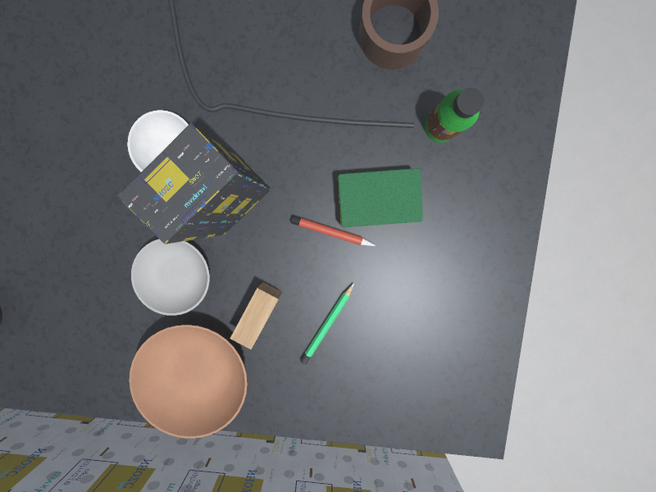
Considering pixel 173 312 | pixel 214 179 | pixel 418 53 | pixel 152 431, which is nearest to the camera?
pixel 214 179

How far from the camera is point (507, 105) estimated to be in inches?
18.79

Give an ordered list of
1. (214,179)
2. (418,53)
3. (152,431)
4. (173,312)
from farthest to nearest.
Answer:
(152,431) → (173,312) → (418,53) → (214,179)

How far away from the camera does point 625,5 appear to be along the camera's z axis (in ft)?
3.924

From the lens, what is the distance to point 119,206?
1.604ft

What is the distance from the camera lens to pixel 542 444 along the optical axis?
1332 mm

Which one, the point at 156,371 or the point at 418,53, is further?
the point at 156,371

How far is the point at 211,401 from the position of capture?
1.656 ft

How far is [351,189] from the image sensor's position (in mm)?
455

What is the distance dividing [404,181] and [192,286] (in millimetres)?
338

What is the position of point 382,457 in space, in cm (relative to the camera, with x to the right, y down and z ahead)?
(11.8, 45.7, 72.8)

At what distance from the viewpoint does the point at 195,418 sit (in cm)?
49.4

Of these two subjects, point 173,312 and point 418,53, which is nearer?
point 418,53

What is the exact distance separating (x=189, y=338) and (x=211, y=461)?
337mm

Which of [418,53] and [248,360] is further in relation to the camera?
[248,360]

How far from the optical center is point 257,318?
45.9 centimetres

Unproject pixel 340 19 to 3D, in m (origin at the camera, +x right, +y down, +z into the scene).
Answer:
(0.018, -0.314, 0.468)

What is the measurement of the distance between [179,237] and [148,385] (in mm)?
287

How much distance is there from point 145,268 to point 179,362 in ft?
0.489

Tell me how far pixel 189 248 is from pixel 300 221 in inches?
6.37

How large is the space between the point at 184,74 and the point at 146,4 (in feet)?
0.359

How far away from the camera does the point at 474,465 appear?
1339mm

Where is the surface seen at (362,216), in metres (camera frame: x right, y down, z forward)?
(0.047, -0.041, 0.458)
